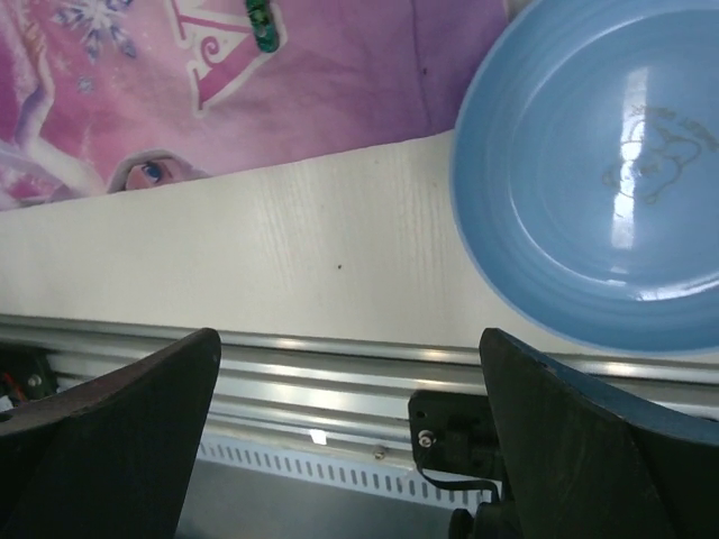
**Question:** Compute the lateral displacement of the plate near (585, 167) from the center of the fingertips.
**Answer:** 12.4 cm to the right.

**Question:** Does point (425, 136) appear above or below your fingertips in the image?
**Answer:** Above.

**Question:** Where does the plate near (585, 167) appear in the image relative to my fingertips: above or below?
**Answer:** Above.

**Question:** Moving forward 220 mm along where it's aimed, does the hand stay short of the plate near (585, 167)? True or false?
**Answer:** False.

